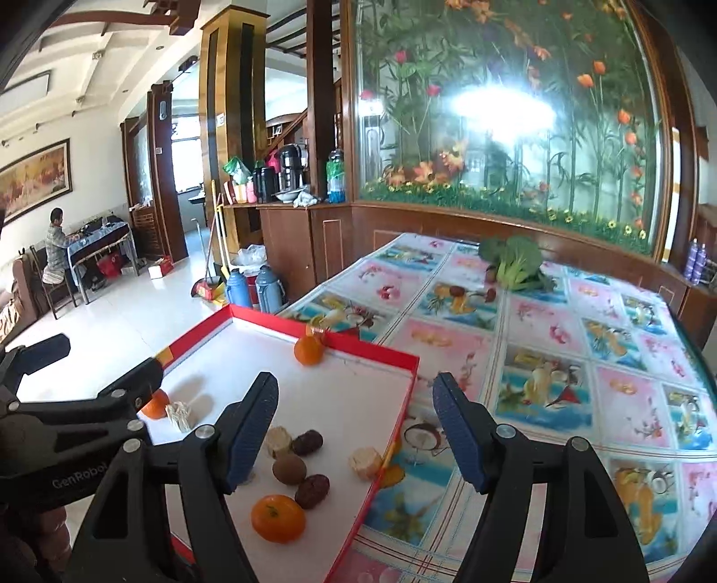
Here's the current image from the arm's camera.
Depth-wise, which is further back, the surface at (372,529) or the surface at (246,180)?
The surface at (246,180)

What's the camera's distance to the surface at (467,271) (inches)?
20.9 inches

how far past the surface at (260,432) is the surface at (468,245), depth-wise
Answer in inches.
22.5 inches

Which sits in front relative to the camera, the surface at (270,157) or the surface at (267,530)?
The surface at (267,530)

